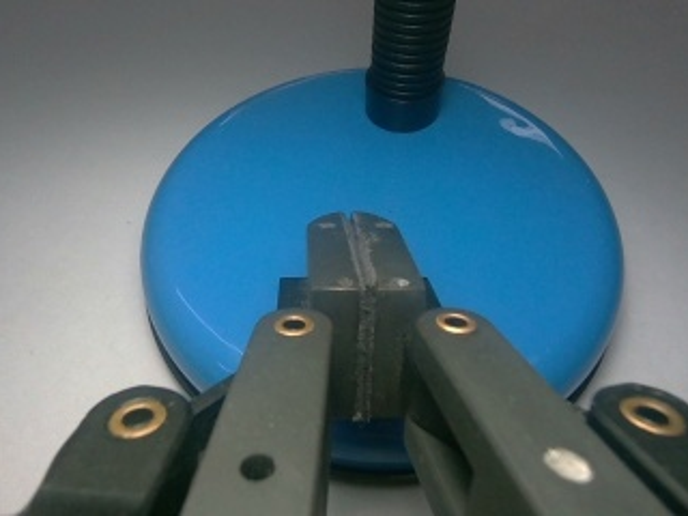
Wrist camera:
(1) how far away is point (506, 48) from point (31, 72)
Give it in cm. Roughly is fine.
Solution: Approximately 23 centimeters.
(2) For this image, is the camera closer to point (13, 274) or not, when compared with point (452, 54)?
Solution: Yes.
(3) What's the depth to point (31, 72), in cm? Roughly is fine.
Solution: Approximately 21 centimeters.
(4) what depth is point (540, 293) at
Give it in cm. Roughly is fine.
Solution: Approximately 12 centimeters.
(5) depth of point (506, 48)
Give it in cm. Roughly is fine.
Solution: Approximately 22 centimeters.
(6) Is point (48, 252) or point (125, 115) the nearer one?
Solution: Point (48, 252).
